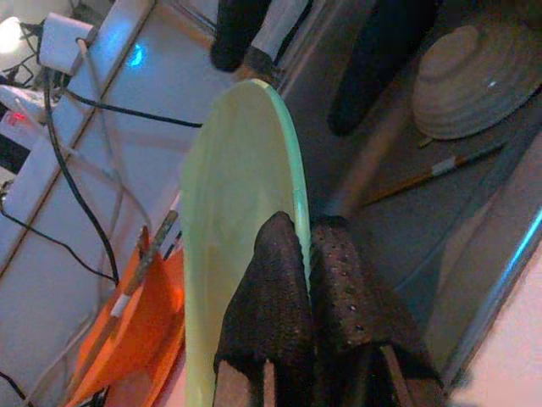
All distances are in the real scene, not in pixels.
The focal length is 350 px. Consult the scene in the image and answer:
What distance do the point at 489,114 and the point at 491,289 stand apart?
1.072ft

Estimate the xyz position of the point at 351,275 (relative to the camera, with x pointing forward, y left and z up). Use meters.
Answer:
(0.067, -0.016, -0.013)

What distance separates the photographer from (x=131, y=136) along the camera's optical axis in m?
0.486

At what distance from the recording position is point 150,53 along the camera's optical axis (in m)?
0.477

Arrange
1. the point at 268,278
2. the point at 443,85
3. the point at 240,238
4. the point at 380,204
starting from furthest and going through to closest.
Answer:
the point at 380,204 → the point at 443,85 → the point at 240,238 → the point at 268,278

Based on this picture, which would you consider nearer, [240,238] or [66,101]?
[240,238]

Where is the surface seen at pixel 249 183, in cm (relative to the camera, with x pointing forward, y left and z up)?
(17.3, 1.1, 1.3)

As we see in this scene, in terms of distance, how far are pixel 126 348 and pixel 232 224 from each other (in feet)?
0.659

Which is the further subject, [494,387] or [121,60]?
[121,60]

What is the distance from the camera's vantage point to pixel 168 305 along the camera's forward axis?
1.196 feet

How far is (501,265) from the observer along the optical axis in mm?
118

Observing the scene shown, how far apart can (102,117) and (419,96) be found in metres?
0.420

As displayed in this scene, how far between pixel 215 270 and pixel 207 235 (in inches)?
1.00

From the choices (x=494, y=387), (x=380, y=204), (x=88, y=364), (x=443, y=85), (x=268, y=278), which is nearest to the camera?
(x=268, y=278)

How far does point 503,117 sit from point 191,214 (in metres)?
0.348

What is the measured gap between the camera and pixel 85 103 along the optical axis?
405mm

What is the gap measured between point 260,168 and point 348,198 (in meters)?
0.357

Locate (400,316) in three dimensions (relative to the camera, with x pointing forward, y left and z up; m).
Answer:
(0.062, -0.024, -0.019)

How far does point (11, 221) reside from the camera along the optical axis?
452 mm

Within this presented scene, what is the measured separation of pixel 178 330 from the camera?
35.1cm

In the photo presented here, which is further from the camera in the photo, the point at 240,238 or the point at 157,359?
the point at 157,359

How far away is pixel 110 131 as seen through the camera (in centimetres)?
47.5

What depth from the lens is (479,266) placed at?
12.4cm
